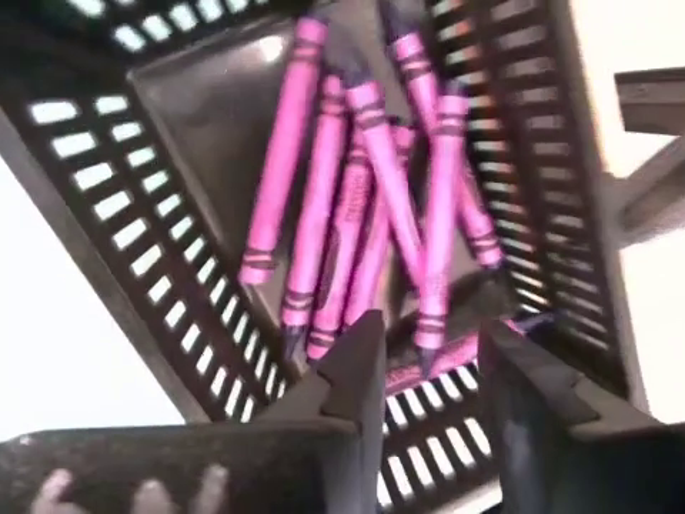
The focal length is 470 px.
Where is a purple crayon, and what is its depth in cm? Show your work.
Pixel: (333, 123)
Edges: (288, 357), (340, 79)
Size in pixels = √((340 − 288)² + (357 − 79)²) = 283 px
Actual size ≈ 8.6 cm
Depth = focal length × actual size ÷ size in pixels = 470 × 8.6 ÷ 283 = 14.3 cm
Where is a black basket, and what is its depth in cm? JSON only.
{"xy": [123, 84], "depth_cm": 12.1}
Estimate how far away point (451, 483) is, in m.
0.13
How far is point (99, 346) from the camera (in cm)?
14.1
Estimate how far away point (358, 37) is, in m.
0.14
